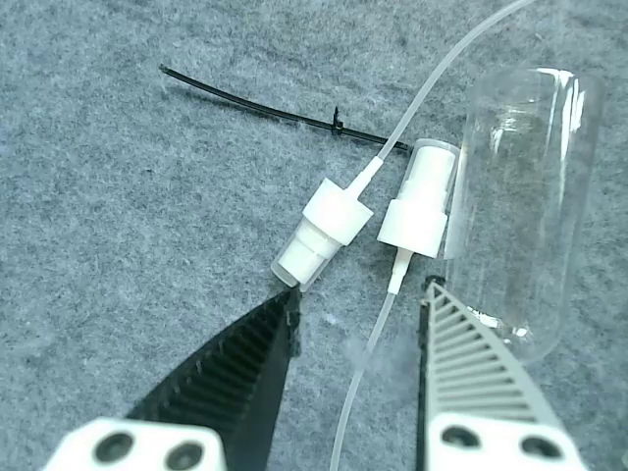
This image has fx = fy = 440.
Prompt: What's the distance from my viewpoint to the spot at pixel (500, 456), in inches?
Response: The spot at pixel (500, 456) sits about 3 in away.

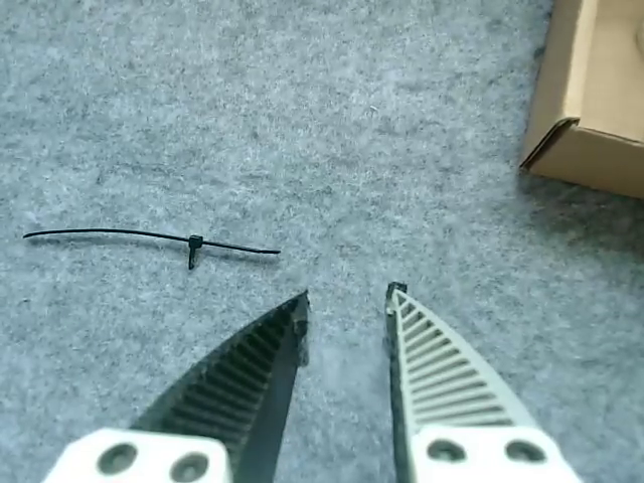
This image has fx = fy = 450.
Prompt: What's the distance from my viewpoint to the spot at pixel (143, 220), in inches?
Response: The spot at pixel (143, 220) sits about 8 in away.

